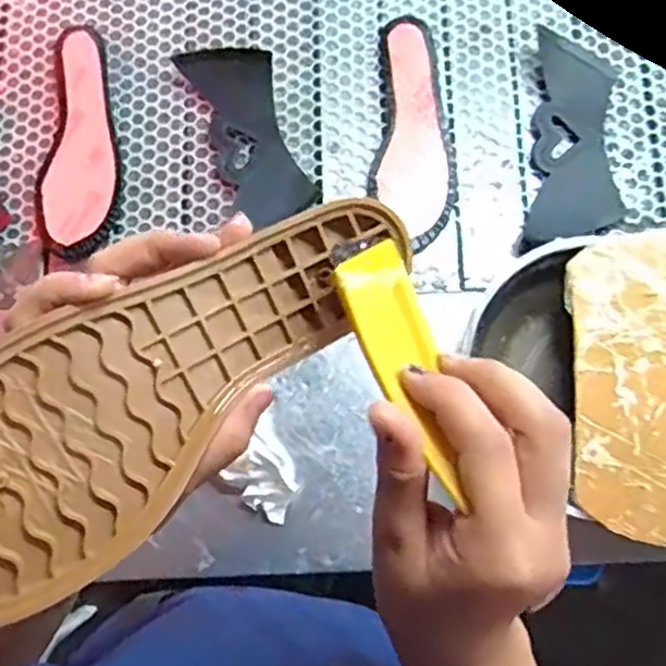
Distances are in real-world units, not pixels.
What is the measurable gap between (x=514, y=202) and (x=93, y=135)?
1.346 feet

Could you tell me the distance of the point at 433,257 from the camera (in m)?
0.692

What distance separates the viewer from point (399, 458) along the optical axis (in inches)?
9.80

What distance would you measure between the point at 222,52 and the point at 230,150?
4.13 inches

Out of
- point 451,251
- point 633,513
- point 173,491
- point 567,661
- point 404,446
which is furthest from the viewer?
point 567,661

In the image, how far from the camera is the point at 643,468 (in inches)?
21.80

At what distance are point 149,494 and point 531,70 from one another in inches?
24.09

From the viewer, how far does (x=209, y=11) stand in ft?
2.418

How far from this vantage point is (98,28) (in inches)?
29.08

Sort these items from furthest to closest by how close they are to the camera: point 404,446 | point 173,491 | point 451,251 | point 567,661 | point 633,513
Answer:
1. point 567,661
2. point 451,251
3. point 633,513
4. point 173,491
5. point 404,446

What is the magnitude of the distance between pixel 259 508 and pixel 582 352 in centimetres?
29.2

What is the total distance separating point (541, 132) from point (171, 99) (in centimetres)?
36.8

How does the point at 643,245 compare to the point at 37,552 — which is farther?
the point at 643,245

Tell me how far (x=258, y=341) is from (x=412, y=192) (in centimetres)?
42.1

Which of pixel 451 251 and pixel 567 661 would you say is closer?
pixel 451 251

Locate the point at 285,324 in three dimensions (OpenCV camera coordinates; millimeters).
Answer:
(-21, -4, 319)

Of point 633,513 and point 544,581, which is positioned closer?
point 544,581

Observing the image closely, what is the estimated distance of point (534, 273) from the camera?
0.606 m

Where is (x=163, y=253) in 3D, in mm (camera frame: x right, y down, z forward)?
(-70, -33, 298)

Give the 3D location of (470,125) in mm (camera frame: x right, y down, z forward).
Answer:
(136, -205, 717)

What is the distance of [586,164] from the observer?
700mm

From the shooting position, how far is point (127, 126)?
71.9 cm

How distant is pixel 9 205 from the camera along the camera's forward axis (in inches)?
27.61
